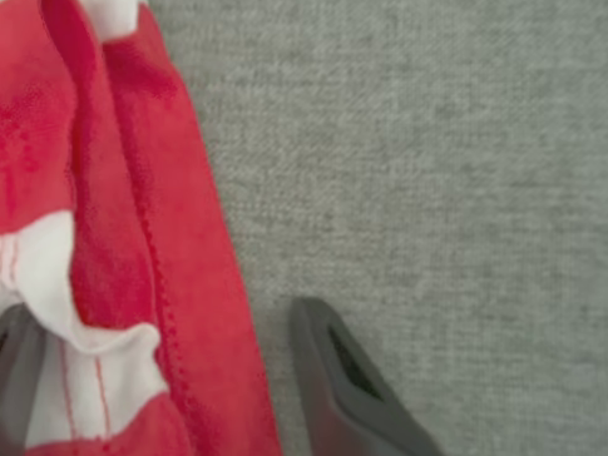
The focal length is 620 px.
Need depth of the spot at pixel <409, 455> from the camera.
Options: 5.2 centimeters | 7.7 centimeters | 11.3 centimeters
7.7 centimeters
Need depth of the spot at pixel <283, 198> from the camera.
Options: 10.1 centimeters | 2.9 centimeters | 5.4 centimeters
10.1 centimeters
Need depth of the spot at pixel <314, 206> from the camera.
Options: 5.9 centimeters | 10.1 centimeters
10.1 centimeters
Need depth of the spot at pixel <120, 100> from the camera.
Options: 10.1 centimeters | 18.1 centimeters
10.1 centimeters
Need depth of the spot at pixel <211, 191> from the camera.
Options: 10.0 centimeters | 24.4 centimeters | 15.6 centimeters | 38.1 centimeters
10.0 centimeters
Need depth of the spot at pixel <119, 328> from the camera.
Options: 9.0 centimeters | 2.5 centimeters | 4.8 centimeters
9.0 centimeters
How far does the spot at pixel <64, 62> lie from the point of view of this shot?
Options: 18.2 centimeters | 9.6 centimeters | 5.1 centimeters
9.6 centimeters
